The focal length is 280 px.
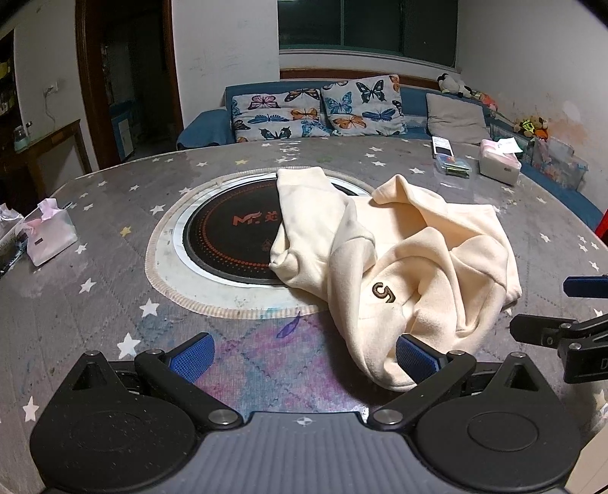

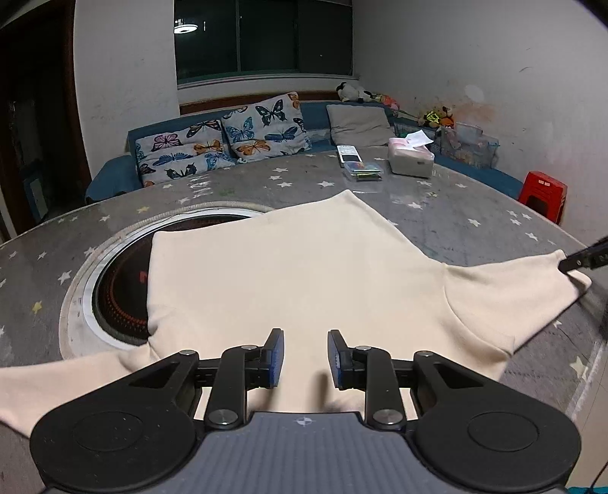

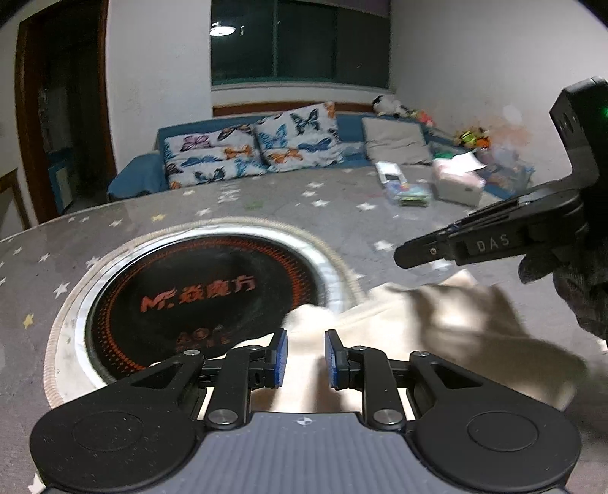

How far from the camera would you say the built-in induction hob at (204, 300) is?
about 0.8 ft
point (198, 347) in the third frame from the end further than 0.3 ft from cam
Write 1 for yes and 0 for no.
1
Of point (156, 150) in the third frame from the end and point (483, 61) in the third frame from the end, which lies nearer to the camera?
point (483, 61) in the third frame from the end
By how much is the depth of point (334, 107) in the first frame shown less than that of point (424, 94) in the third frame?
1.9 ft
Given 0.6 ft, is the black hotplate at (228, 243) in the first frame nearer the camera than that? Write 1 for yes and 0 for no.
0
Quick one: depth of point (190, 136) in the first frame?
about 4.0 ft
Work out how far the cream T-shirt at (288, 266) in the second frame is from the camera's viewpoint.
about 0.9 ft
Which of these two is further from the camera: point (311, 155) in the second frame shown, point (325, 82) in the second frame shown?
point (325, 82) in the second frame shown
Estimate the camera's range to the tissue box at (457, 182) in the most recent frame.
about 1.4 ft
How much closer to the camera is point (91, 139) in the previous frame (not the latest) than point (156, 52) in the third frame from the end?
3.2 ft
